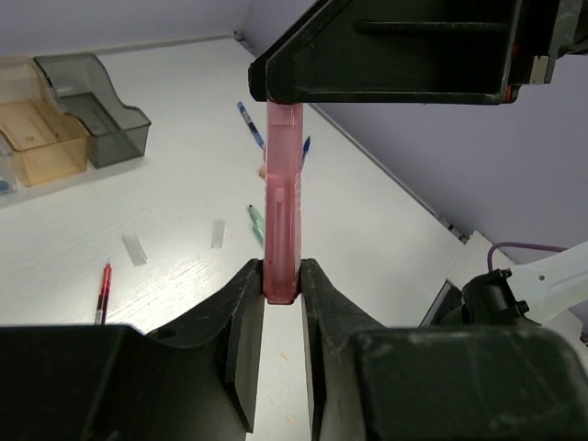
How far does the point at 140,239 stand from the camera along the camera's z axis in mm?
449

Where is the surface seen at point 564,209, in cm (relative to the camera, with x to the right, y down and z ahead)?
(48.3, -3.0, 64.1)

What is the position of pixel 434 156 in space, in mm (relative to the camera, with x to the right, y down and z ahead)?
(285, -143, 743)

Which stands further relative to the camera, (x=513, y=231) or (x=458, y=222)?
(x=458, y=222)

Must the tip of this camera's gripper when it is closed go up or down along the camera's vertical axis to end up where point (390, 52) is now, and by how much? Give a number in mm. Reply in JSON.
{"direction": "up", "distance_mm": 73}

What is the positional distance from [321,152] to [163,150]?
0.299 m

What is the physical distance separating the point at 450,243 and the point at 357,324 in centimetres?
69.1

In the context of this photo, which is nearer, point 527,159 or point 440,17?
point 440,17

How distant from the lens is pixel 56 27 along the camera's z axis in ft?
1.891

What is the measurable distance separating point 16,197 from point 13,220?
3.2 centimetres

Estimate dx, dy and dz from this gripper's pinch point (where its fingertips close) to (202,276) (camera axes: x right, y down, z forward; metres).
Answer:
(-0.113, 0.047, 0.304)

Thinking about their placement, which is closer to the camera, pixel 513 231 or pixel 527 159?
pixel 527 159

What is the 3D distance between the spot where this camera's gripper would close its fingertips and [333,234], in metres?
0.445

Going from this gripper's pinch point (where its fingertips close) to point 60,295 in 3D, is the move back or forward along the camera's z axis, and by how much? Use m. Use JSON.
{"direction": "forward", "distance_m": 0.225}

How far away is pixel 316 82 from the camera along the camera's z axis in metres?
0.116

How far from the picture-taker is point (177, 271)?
0.444m

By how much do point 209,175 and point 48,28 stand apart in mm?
355

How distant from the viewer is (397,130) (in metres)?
0.766

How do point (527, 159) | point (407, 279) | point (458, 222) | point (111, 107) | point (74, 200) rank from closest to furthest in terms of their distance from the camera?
point (74, 200) → point (111, 107) → point (407, 279) → point (527, 159) → point (458, 222)

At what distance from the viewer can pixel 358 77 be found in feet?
0.386

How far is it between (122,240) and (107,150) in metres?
0.126

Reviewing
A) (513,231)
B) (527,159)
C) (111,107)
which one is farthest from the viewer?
(513,231)

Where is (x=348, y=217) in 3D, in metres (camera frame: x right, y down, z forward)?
(0.091, -0.015, 0.628)

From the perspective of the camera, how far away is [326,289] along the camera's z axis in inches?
4.09

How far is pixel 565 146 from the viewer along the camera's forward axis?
1.969 ft

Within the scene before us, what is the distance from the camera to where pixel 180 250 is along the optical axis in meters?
0.462

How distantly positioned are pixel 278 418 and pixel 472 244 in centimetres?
73.9
